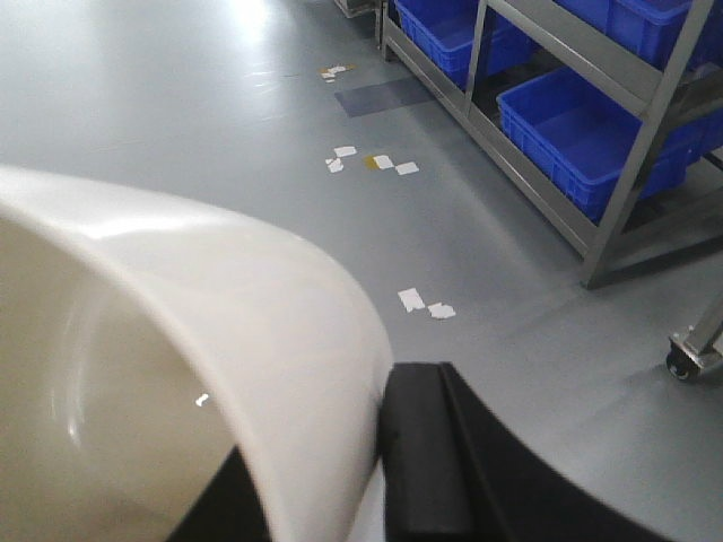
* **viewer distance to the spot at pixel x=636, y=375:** 1.2 metres
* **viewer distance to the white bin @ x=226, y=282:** 0.1 metres
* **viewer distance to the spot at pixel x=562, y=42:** 1.2 metres
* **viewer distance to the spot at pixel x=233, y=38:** 2.3 metres
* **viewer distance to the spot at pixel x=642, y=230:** 1.3 metres
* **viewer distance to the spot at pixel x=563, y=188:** 1.3 metres
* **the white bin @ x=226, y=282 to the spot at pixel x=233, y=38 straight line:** 2.5 metres
